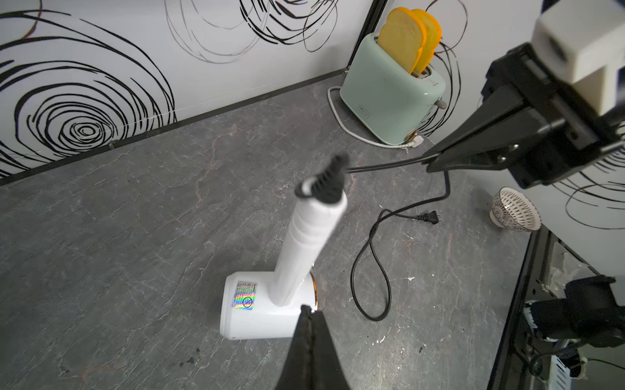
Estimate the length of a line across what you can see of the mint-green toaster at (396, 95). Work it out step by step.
Actual span ≈ 22.0 cm
Edge pixels: (352, 61), (423, 117)
Span in pixels = √((423 - 352)² + (117 - 61)²) = 90 px
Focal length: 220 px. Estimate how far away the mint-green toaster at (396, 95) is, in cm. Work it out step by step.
Distance = focal length × actual span / span in pixels = 220 × 22.0 / 90 = 53.8 cm
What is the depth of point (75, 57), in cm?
30.7
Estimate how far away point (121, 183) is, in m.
0.362
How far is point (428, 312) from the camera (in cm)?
40.1
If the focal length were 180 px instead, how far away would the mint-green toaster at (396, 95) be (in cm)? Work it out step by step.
Distance = focal length × actual span / span in pixels = 180 × 22.0 / 90 = 44.0 cm
